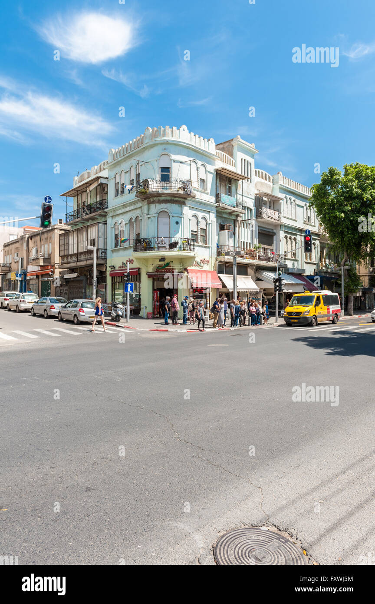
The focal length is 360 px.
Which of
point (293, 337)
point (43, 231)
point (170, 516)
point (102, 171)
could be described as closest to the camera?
point (170, 516)

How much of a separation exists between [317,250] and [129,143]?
89.9 ft

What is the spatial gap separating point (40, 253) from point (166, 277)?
25.6 meters

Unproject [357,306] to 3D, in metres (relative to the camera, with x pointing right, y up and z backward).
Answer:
(24.42, -0.72, -51.16)

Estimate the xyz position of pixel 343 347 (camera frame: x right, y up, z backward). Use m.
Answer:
(5.87, -1.73, -13.44)

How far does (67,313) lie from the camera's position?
76.8ft

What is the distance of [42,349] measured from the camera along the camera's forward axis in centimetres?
1320

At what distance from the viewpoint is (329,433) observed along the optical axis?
507 centimetres

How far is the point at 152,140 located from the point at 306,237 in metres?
13.9

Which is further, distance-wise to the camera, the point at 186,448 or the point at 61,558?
the point at 186,448

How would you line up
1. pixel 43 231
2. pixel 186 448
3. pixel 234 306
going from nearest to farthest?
1. pixel 186 448
2. pixel 234 306
3. pixel 43 231

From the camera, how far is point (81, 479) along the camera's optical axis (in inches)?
146

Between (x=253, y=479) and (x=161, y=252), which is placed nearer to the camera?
(x=253, y=479)

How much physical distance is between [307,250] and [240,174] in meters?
11.9

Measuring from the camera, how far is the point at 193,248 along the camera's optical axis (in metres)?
27.7

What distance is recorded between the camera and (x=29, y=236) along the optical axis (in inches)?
1948

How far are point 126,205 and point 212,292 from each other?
33.6ft

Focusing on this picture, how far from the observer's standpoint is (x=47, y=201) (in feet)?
52.6

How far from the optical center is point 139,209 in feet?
93.5

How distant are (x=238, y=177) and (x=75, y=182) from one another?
17768 millimetres

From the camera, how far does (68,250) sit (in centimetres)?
3725

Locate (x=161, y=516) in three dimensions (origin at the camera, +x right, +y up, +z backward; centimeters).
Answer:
(-23, -186, -310)

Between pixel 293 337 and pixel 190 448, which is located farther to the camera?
pixel 293 337
